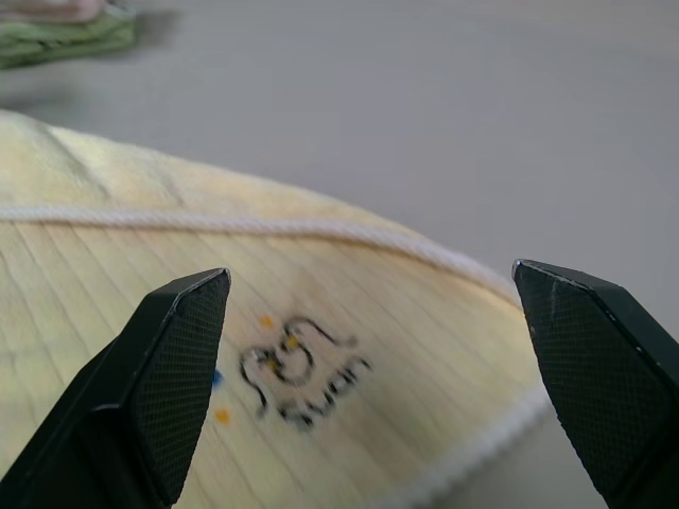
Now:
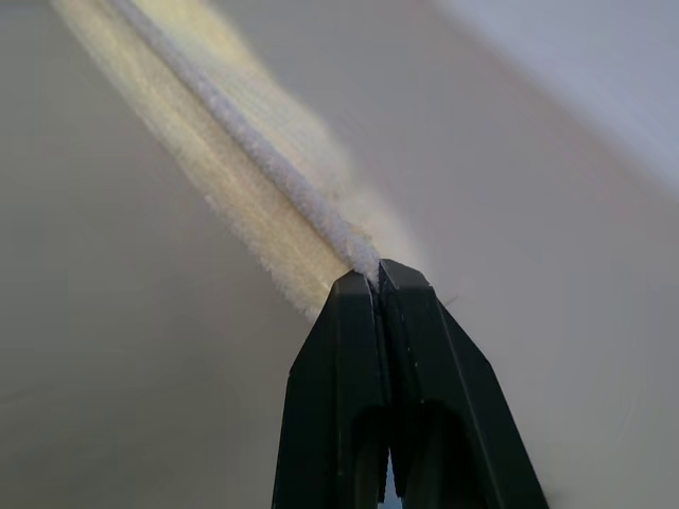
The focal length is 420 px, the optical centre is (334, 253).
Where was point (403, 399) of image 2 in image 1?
on the gripper
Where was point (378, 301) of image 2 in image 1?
on the gripper
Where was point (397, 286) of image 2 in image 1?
on the gripper
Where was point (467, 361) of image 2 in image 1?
on the gripper
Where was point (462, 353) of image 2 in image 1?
on the gripper
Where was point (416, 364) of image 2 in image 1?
on the gripper
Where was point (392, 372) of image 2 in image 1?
on the gripper
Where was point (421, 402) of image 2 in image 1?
on the gripper
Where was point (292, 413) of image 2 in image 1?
on the gripper
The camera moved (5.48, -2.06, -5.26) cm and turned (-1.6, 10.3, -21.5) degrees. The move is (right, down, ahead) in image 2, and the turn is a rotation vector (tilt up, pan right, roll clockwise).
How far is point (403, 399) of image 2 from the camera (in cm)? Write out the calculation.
Match in image 1: it moves with the camera, so can't triangulate
Depth by eye ≈ 6.3 cm
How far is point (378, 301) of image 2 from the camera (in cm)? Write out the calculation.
Match in image 1: it moves with the camera, so can't triangulate
Depth by eye ≈ 8.3 cm
